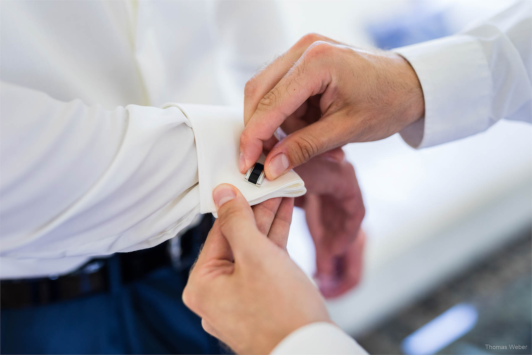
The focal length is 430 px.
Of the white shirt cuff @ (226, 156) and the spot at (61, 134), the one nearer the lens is the spot at (61, 134).
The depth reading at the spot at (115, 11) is 32.2 cm.
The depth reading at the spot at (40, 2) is 29.3 cm.
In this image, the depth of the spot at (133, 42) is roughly 33.6 cm.
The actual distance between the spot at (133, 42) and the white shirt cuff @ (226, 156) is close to 12.0 cm.
